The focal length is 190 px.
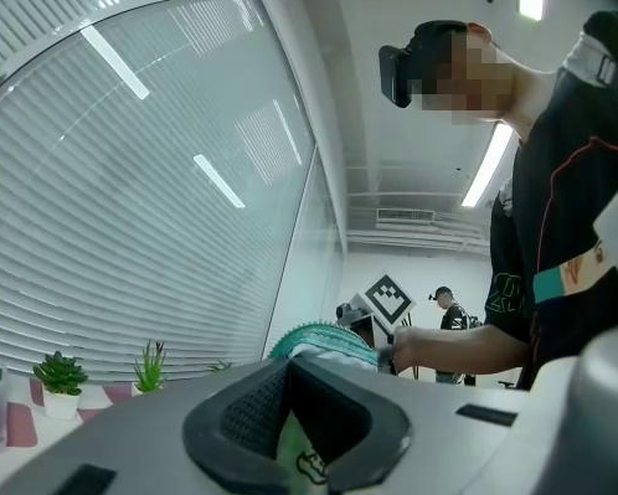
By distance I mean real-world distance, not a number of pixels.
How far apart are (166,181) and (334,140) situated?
1.992 m

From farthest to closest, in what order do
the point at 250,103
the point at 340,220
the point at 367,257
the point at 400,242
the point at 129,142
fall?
the point at 367,257, the point at 400,242, the point at 340,220, the point at 250,103, the point at 129,142

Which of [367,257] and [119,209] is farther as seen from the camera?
[367,257]

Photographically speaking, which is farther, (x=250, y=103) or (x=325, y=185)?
(x=325, y=185)

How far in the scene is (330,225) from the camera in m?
2.026

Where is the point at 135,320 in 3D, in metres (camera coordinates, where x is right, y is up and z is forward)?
(-0.368, -0.155, 0.284)

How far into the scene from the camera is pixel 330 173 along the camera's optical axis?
1797 mm

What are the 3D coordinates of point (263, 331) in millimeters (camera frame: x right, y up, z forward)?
(-201, -386, 786)

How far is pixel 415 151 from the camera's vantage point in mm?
2211

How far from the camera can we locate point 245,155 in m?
0.621

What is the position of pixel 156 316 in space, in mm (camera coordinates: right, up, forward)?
(-352, -161, 336)

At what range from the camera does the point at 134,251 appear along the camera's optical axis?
29.0 cm

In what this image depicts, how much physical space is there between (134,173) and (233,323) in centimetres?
55.1

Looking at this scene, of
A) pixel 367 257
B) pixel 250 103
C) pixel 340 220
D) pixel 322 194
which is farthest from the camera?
pixel 367 257

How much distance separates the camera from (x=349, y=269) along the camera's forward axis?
3.268m

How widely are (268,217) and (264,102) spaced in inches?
20.59

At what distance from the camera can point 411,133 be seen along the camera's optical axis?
6.605 feet

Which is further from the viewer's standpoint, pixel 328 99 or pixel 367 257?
pixel 367 257

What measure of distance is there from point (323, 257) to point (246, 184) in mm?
1200

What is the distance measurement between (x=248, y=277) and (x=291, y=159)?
68.6 cm

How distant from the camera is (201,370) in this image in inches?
17.87

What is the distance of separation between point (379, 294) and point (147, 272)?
44.8cm

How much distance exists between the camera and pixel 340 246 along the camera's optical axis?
2727 mm
